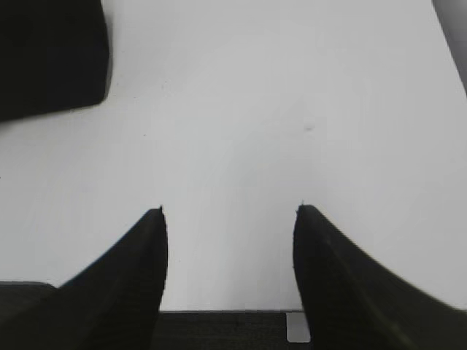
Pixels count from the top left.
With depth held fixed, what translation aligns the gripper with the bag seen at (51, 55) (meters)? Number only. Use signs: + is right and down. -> [-0.163, -0.025]
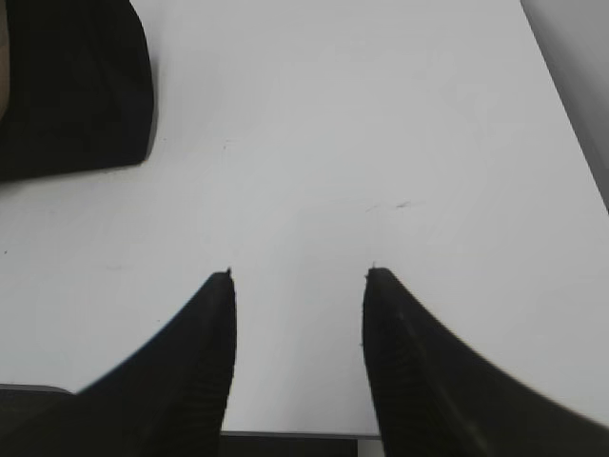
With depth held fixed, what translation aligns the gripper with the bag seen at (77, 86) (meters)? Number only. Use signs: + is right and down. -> [-0.159, -0.014]
